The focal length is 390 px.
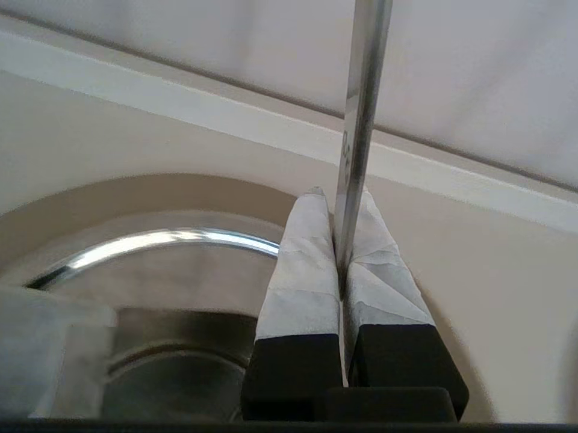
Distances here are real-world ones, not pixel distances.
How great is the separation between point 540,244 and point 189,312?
0.962 ft

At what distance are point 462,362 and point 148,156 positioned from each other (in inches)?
9.75

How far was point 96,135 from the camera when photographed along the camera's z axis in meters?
0.26

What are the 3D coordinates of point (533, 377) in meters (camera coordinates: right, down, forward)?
(0.162, 0.107, 0.252)

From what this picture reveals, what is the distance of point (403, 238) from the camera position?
0.966 feet

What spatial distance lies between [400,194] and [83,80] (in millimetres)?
250

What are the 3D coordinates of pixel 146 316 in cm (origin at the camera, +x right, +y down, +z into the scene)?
(-7.6, 5.4, 20.9)

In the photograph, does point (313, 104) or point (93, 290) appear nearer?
point (93, 290)

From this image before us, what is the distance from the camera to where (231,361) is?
0.680 feet

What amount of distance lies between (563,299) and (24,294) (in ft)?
1.18

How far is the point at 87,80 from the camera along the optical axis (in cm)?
27.2

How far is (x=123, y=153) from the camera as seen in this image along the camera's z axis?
0.861 ft

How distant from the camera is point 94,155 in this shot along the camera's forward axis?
0.836 ft

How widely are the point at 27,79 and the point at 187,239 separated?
0.535ft

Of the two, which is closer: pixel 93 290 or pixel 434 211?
pixel 93 290

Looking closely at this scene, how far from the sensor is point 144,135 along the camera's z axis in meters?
0.28

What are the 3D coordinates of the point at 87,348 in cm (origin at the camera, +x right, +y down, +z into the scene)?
(-9.8, 6.4, 18.9)

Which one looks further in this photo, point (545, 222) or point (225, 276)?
point (545, 222)

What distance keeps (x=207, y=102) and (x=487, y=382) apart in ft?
0.87

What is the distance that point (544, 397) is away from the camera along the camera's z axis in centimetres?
24.5

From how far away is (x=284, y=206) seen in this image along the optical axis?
27.5 centimetres
